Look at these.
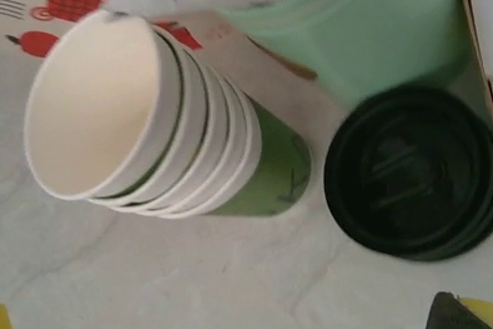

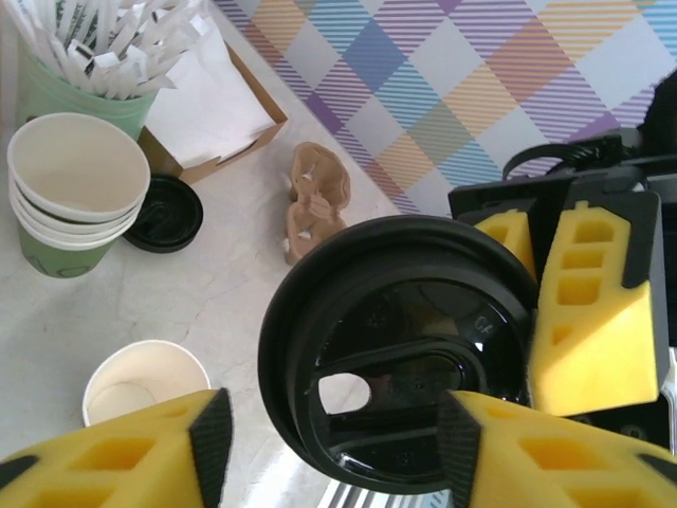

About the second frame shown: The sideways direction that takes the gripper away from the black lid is right.
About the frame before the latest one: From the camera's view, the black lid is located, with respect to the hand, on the right.
